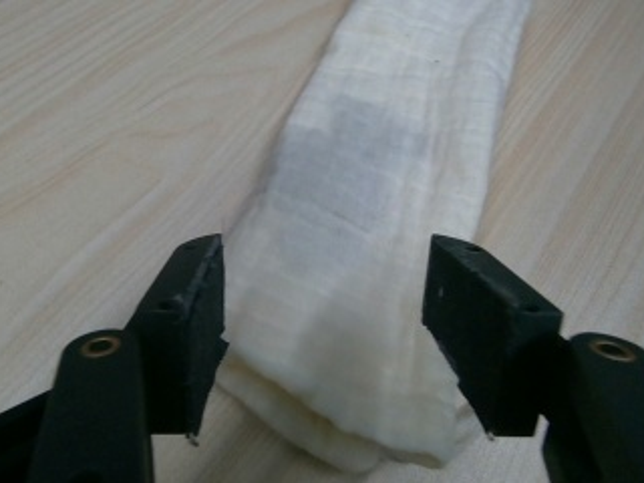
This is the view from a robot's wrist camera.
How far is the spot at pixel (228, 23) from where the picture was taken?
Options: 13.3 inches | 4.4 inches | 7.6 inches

7.6 inches

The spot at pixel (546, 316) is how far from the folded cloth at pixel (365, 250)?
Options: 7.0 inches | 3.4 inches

3.4 inches

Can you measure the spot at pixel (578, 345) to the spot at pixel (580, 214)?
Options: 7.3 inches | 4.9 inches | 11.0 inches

4.9 inches

